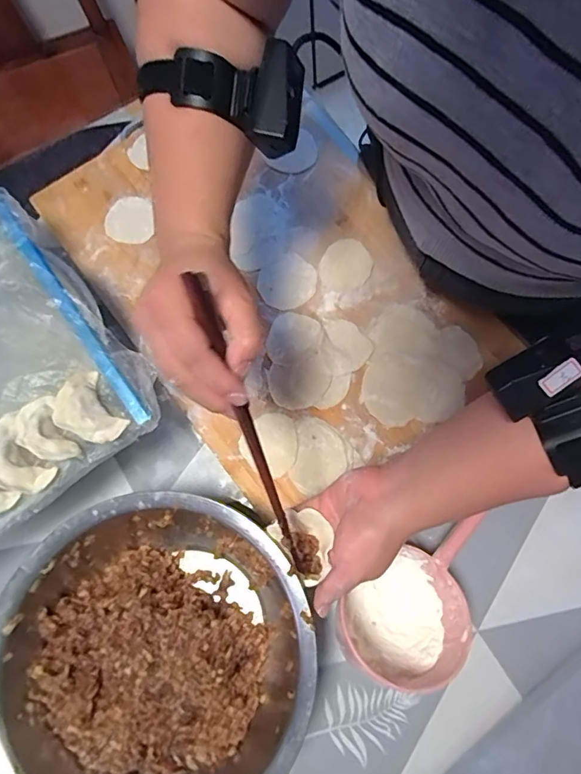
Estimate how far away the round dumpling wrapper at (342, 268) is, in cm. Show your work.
Edges: (318, 264), (373, 264)
Real size ≈ 6.5 cm
Apparent size = 373 - 318 = 55 px
Focal length ≈ 470 px
Distance from the camera = focal length * real size / apparent size = 470 * 6.5 / 55 = 55.5 cm
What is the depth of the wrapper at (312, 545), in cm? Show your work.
Edges: (286, 511), (329, 571)
Real size ≈ 6.3 cm
Apparent size = sqrt((329 - 286)^2 + (571 - 511)^2) = 74 px
Distance from the camera = focal length * real size / apparent size = 470 * 6.3 / 74 = 40.0 cm
